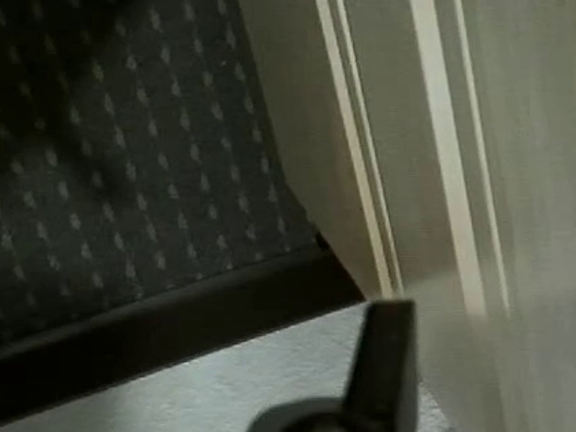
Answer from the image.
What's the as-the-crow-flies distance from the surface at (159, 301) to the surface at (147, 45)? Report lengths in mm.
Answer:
I'd say 208 mm.
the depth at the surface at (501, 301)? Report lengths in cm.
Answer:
About 33.8 cm.
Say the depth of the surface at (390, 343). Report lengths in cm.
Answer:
14.1 cm.
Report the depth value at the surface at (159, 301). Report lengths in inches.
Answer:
Close to 33.8 in.
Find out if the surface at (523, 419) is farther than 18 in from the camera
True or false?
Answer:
false
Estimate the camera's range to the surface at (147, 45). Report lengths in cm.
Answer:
79.0 cm from the camera.
